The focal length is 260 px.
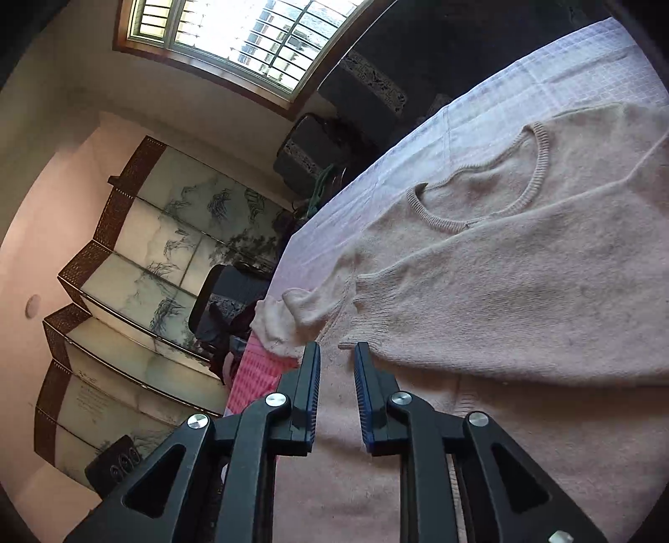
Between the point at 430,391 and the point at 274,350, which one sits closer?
the point at 430,391

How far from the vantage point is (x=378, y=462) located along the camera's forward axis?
0.158 metres

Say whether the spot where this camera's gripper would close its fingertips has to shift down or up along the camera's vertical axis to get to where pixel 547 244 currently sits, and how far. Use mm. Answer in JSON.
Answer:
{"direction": "up", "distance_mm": 60}

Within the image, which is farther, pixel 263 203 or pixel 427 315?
pixel 263 203

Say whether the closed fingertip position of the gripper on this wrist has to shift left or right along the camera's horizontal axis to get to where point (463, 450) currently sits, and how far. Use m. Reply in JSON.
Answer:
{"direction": "right", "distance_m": 0.040}

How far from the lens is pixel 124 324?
1578mm

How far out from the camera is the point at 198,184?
1.744 m

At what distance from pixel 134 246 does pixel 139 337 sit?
2.436 feet

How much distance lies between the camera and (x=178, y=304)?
174.1cm

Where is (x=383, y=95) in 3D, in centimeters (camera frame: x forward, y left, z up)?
(94.1, -22.6, 87.2)

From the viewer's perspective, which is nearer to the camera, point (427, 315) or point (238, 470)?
point (238, 470)

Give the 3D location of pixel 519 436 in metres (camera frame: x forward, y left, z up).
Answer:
(0.090, -0.096, -0.079)

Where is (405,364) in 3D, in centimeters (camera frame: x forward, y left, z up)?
(17.6, -5.2, -5.8)

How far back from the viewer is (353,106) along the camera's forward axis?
105.5 centimetres

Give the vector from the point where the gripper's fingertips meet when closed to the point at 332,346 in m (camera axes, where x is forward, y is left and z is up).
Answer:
(0.163, 0.003, -0.035)

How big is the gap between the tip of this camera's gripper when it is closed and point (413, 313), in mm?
96

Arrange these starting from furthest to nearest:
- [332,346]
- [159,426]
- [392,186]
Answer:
[159,426] → [392,186] → [332,346]

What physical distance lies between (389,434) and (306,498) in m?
0.218

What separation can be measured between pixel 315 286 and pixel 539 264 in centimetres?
35.1

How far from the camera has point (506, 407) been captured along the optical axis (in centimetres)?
10.5

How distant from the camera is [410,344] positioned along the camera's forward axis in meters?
0.183

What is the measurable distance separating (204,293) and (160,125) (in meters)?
1.553

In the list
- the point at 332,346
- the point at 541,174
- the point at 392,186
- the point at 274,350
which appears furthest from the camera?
the point at 274,350

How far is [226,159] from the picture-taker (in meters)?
1.813

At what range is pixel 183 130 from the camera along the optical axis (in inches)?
63.03

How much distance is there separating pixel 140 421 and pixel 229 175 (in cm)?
222.4

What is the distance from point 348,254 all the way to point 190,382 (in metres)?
2.099
